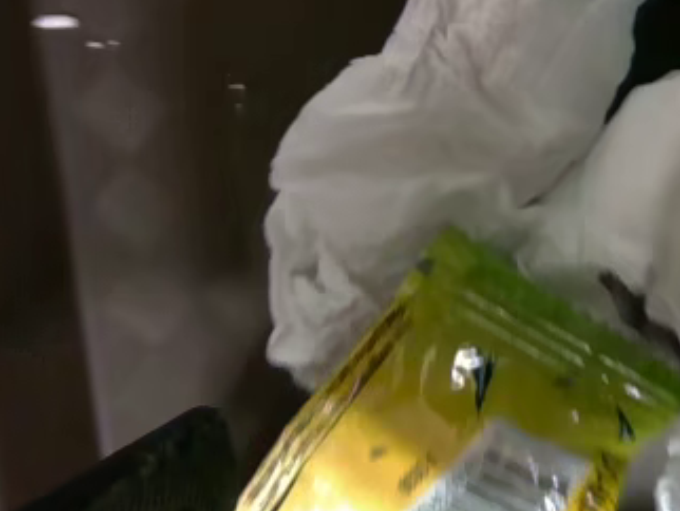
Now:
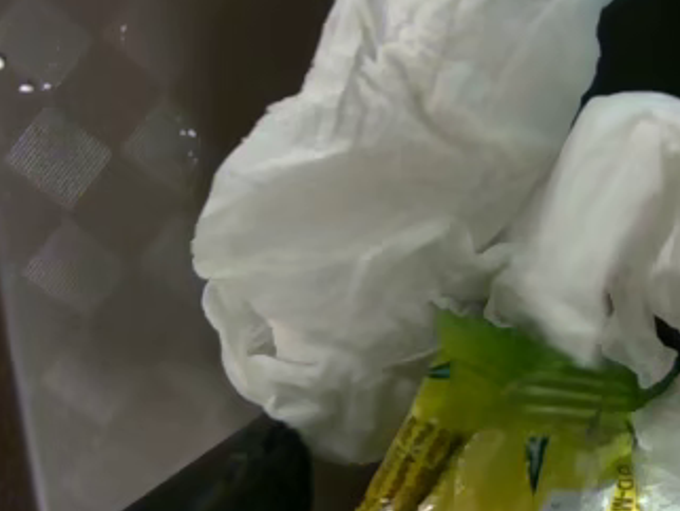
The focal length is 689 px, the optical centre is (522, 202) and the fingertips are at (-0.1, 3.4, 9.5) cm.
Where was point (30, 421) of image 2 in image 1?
[92, 334]
